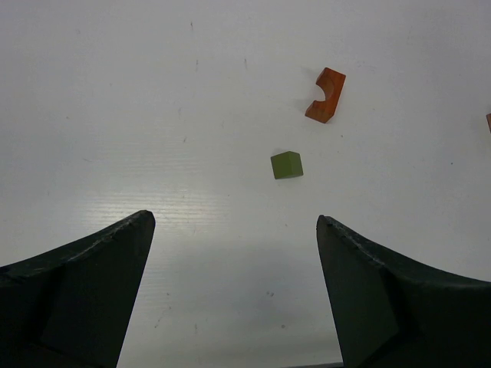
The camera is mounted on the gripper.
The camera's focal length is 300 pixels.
1. If y counts upward from the bottom of the image, does max(y of the green block at (286, 165), y of the orange arch at (328, 93)) equal the y of the green block at (286, 165)?
no
2. After turning this image 90 degrees to the left, is the orange arch at (328, 93) in the bottom or top half?
top
3. Which way should the orange arch at (328, 93) slide to get farther from the centre of the photo, left or right?
right
